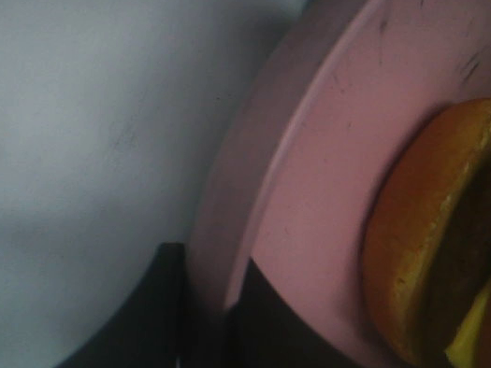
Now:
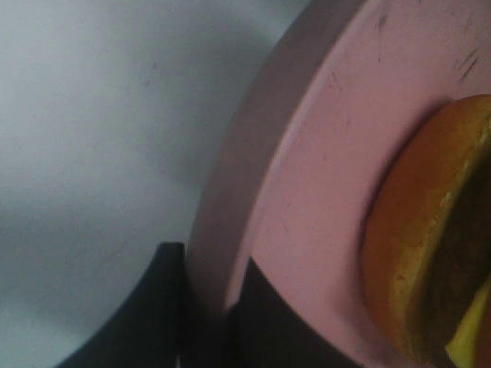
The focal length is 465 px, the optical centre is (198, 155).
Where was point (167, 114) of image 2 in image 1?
out of view
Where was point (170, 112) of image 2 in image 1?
out of view
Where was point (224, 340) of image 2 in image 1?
on the gripper
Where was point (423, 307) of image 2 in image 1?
moved
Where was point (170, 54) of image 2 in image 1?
out of view
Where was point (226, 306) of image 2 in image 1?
on the gripper
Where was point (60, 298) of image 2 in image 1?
out of view
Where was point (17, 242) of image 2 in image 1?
out of view
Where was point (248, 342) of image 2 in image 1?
on the gripper
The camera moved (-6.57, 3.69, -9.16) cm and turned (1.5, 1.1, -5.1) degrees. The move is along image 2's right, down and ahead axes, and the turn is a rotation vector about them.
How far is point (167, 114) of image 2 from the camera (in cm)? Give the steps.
Same point in image 1: out of view, so can't triangulate
Depth by eye ~ 26.3 cm
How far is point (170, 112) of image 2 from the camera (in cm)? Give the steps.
Same point in image 1: out of view, so can't triangulate
Depth by eye ~ 26.4 cm
